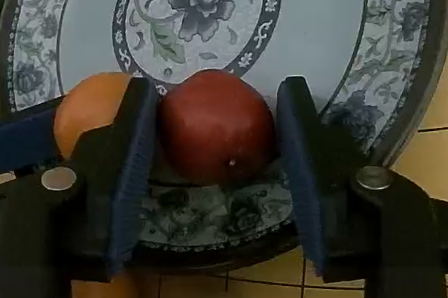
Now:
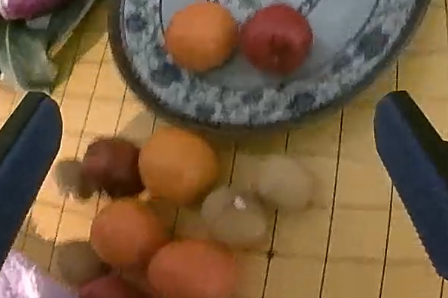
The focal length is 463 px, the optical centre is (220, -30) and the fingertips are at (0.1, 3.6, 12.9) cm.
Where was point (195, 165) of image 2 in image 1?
[105, 297]
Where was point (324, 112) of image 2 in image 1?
[277, 237]
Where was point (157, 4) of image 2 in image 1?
[54, 49]
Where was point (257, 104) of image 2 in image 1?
[179, 214]
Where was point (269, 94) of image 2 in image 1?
[196, 201]
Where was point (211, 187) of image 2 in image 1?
out of view
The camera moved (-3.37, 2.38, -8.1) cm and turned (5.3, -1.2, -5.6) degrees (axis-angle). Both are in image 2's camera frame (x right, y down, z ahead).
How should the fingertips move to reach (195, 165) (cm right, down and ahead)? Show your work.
In image 1: (105, 297)
Lens distortion: too large to triangulate
Depth ≈ 17.8 cm
Right of the camera ≈ -1.0 cm
Down from the camera ≈ 8.0 cm
Offset = (right, down, depth) - fingertips = (-1.0, 8.0, 17.8) - (0.1, 3.6, 12.9) = (-1.1, 4.4, 4.9) cm
Between the fingers? no
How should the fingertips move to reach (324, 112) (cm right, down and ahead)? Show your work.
In image 1: (277, 237)
Lens distortion: too large to triangulate
Depth ≈ 17.4 cm
Right of the camera ≈ 4.1 cm
Down from the camera ≈ 5.6 cm
Offset = (right, down, depth) - fingertips = (4.1, 5.6, 17.4) - (0.1, 3.6, 12.9) = (4.0, 2.0, 4.5) cm
Between the fingers? no
